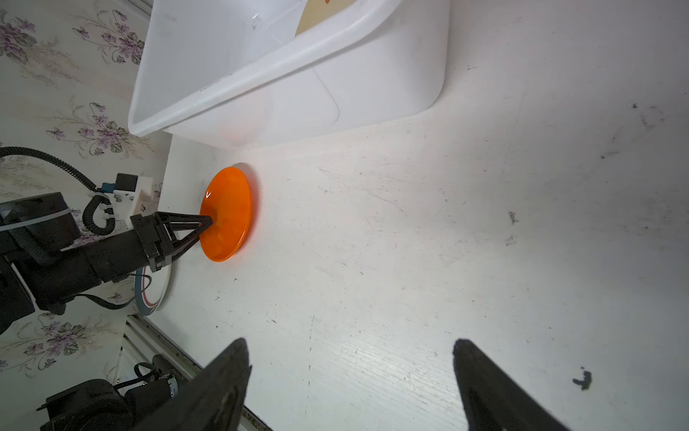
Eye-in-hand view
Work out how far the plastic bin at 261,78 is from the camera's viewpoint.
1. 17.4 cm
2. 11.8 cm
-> 1
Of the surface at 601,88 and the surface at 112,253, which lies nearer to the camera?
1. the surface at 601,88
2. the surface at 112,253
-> 1
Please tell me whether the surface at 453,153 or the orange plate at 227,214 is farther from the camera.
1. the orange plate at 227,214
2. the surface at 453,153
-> 1
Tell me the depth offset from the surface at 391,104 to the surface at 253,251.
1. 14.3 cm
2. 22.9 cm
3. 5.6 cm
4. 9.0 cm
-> 1
